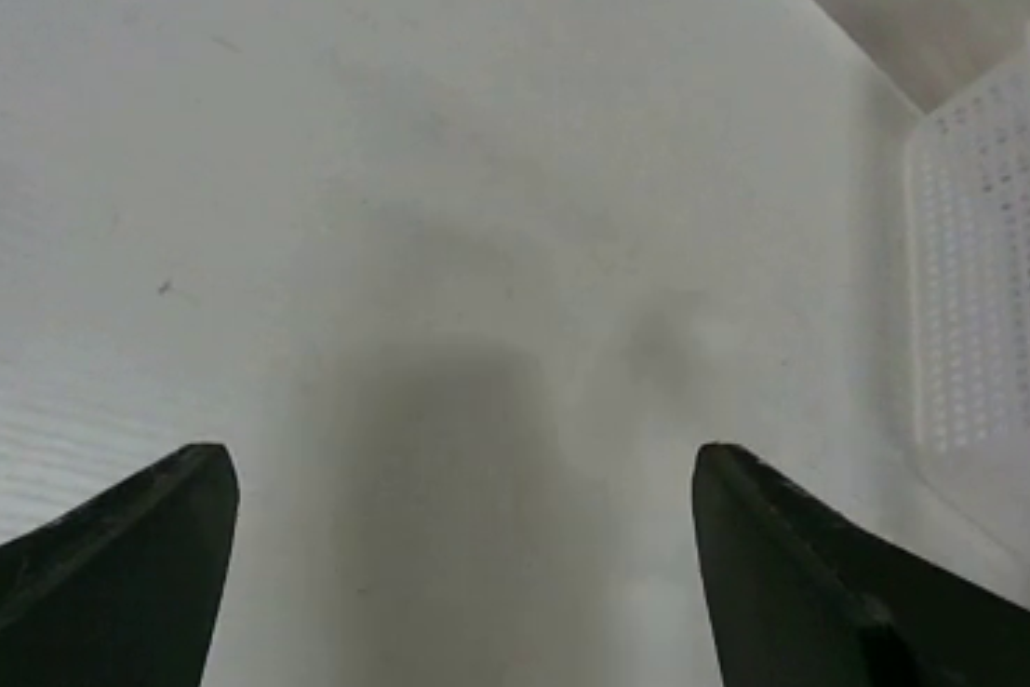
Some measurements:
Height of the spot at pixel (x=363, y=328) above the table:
0.0 inches.
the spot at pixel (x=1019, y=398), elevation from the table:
2.8 inches.
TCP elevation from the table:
6.3 inches.
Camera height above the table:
10.4 inches.
